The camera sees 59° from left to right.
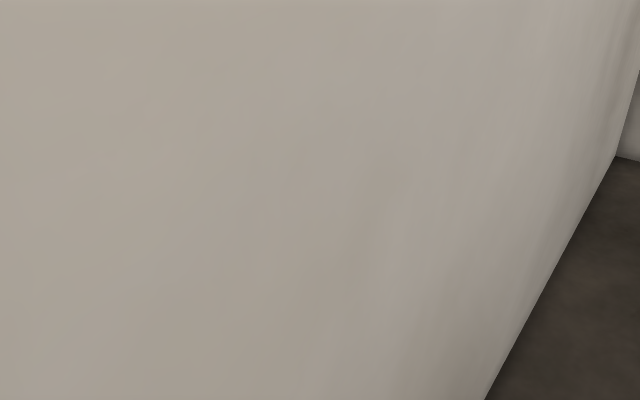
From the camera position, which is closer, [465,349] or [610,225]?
[465,349]

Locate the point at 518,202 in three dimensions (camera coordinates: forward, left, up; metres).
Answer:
(0.627, -0.222, -0.003)

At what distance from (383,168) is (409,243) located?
0.287ft

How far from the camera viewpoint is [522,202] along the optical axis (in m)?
0.64

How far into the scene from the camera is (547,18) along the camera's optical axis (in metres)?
0.50

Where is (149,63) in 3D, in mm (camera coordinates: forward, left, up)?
(161, 49, 39)

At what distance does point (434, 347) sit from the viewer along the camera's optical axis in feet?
1.69

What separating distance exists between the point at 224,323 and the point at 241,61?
0.11 m

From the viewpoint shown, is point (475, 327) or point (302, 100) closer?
point (302, 100)

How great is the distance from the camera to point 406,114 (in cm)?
31.4

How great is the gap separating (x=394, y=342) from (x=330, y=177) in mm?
198

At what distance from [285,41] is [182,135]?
5.7 cm

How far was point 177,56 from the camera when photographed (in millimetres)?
168

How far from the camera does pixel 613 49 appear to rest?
2.816 feet

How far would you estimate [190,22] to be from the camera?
0.17 metres

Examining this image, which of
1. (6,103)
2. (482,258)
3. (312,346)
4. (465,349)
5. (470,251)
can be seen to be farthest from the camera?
(465,349)

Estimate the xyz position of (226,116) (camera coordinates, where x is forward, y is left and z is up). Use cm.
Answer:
(19.4, 3.2, 2.9)

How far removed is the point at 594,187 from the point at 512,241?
0.67 metres

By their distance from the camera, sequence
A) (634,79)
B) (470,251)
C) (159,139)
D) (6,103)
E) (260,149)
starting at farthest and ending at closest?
(634,79)
(470,251)
(260,149)
(159,139)
(6,103)

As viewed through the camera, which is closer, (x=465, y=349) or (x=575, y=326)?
(x=465, y=349)

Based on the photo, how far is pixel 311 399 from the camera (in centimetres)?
32.4

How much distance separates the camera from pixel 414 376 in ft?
1.61

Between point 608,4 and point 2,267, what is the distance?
2.535 ft
